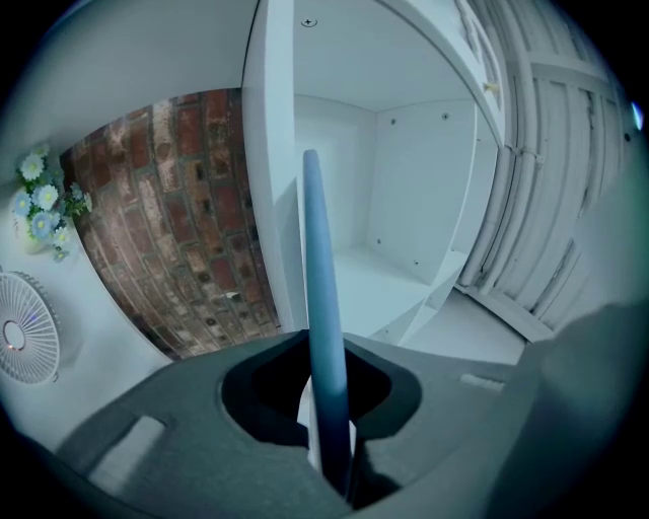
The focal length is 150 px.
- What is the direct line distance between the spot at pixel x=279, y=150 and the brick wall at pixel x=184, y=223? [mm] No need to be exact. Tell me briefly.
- Best guess: 362mm.
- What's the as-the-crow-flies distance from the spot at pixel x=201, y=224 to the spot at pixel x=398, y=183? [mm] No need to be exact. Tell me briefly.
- Approximately 475mm.
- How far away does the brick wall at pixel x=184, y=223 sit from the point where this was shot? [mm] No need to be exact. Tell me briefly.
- Roughly 277mm from the viewpoint.
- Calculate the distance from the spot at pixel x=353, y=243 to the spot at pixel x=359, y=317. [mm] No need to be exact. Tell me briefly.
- 256mm
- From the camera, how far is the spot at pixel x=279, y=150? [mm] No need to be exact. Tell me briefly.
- Approximately 68mm.
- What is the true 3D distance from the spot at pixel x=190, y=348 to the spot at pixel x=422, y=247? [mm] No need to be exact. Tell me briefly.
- They're about 829mm apart.
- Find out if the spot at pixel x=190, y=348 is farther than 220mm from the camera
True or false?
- True.
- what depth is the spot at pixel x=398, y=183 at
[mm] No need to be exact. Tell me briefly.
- Somewhere near 325mm.
